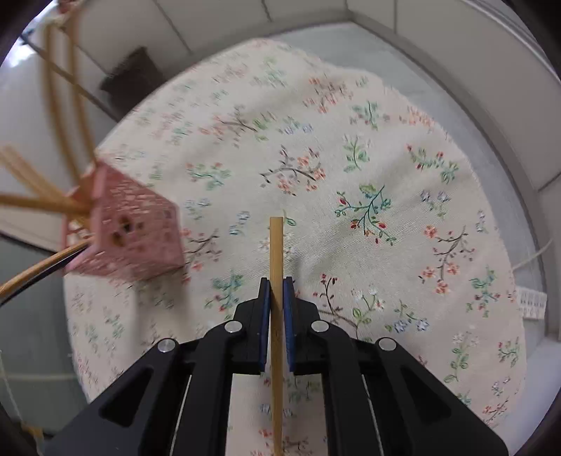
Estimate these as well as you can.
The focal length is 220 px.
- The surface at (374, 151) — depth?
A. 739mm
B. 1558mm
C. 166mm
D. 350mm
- C
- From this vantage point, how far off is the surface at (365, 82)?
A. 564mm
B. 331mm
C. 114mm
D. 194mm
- D
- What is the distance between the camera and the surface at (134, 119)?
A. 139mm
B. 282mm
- B
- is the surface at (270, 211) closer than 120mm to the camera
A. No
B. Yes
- A
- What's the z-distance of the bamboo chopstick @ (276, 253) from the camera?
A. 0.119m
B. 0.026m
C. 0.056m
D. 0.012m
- A
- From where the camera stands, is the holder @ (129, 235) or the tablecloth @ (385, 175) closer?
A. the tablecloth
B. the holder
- B
